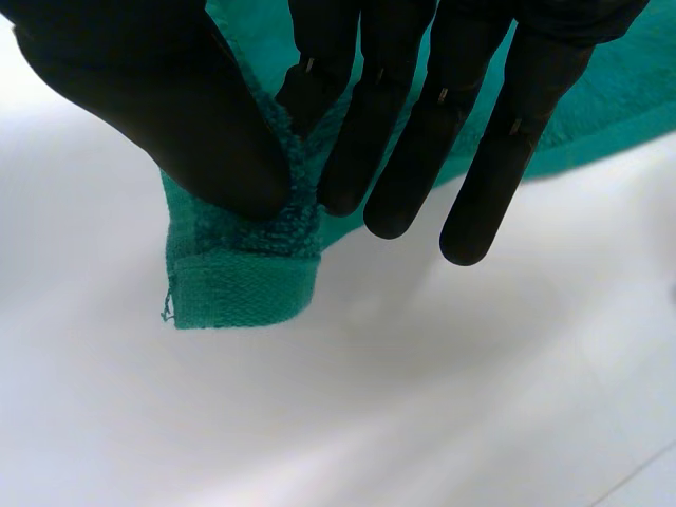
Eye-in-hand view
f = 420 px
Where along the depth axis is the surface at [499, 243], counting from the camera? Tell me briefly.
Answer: 22.9 centimetres.
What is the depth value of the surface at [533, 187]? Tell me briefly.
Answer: Its depth is about 23.2 centimetres.
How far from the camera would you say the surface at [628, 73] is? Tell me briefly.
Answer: 24.0 centimetres or so.
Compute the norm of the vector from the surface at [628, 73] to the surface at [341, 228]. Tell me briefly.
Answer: Roughly 19.3 centimetres in a straight line.
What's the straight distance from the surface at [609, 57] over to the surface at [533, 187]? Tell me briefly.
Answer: I'd say 9.2 centimetres.
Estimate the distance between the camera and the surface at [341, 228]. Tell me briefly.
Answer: I'd say 21.6 centimetres.
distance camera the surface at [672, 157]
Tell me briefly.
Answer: I'd say 24.1 centimetres.
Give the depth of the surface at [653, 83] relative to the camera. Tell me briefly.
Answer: About 24.1 centimetres.
